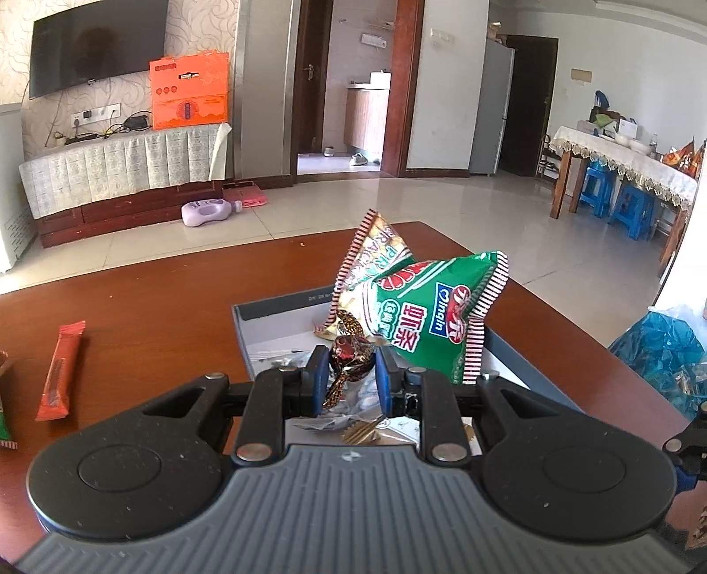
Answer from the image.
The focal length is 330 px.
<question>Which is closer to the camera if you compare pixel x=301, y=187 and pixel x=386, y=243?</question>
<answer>pixel x=386, y=243</answer>
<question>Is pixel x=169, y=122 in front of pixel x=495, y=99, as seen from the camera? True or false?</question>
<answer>True</answer>
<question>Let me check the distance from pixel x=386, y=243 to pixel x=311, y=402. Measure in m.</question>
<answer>0.17</answer>
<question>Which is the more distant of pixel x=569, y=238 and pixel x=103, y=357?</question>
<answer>pixel x=569, y=238</answer>
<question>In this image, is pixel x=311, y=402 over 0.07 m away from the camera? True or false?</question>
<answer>True</answer>
